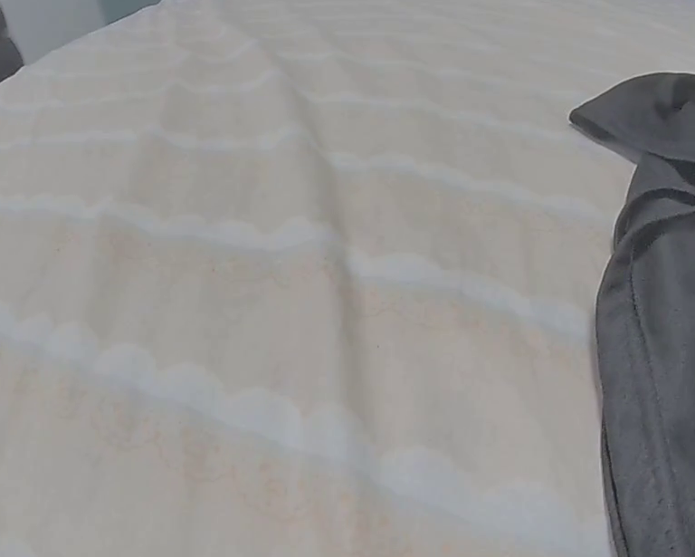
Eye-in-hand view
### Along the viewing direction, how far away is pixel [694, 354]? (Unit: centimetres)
It's about 12.8 cm away.

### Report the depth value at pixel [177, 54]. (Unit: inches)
Maybe 17.2 in.

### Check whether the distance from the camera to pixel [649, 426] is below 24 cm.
Yes

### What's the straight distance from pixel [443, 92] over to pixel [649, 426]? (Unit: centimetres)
About 25.6 cm.

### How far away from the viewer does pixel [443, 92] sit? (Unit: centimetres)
About 31.2 cm.

